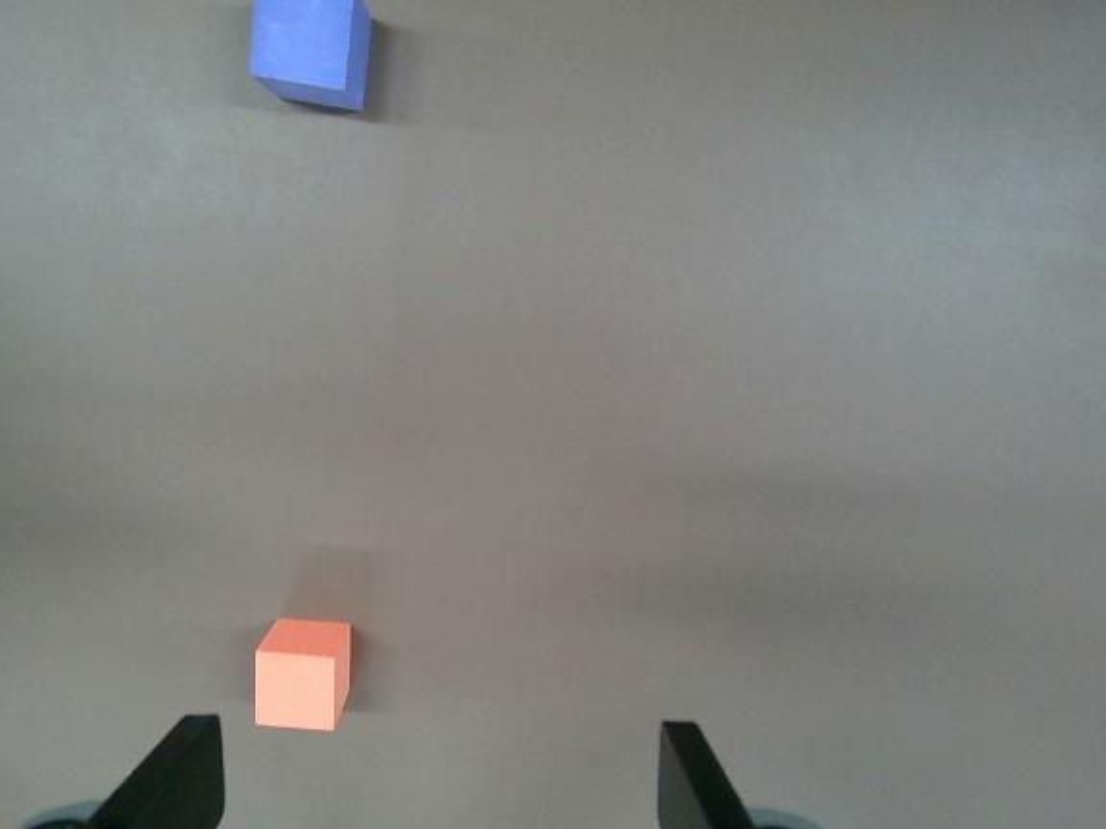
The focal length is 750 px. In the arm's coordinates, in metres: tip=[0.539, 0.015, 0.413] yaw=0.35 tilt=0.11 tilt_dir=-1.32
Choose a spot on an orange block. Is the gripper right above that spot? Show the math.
Orange block: pixel (304, 676)
Going straight down, the gripper lands at: (482, 421)
Gap right in the picture ≈ -0.137 m
Gap up in the picture ≈ -0.184 m
Picture right, in the arm's axes = (cos(yaw), sin(yaw)) = (cos(0.35), sin(0.35)) = (0.939, 0.343)
Picture up, in the arm's axes = (-sin(yaw), cos(yaw)) = (-0.343, 0.939)
Move = gap right × picture right + gap up × picture up = -0.137 × (0.939, 0.343) + (-0.184) × (-0.343, 0.939) = (-0.066, -0.220) m
New position = tip + move = (0.539, 0.015) + (-0.066, -0.220) = (0.473, -0.205) m
Length of the move = √((-0.066)² + (-0.220)²) = 0.230 m
Lined up (within 0.02 m)? 0.230 ≥ 0.02, so no
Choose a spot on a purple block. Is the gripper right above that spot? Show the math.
Purple block: pixel (312, 48)
Going straight down, the gripper lands at: (482, 421)
Gap right in the picture ≈ -0.098 m
Gap up in the picture ≈ 0.244 m
Picture right, in the arm's axes = (cos(yaw), sin(yaw)) = (cos(0.35), sin(0.35)) = (0.939, 0.343)
Picture up, in the arm's axes = (-sin(yaw), cos(yaw)) = (-0.343, 0.939)
Move = gap right × picture right + gap up × picture up = -0.098 × (0.939, 0.343) + 0.244 × (-0.343, 0.939) = (-0.176, 0.196) m
New position = tip + move = (0.539, 0.015) + (-0.176, 0.196) = (0.363, 0.211) m
Length of the move = √((-0.176)² + 0.196²) = 0.263 m
Lined up (within 0.02 m)? 0.263 ≥ 0.02, so no
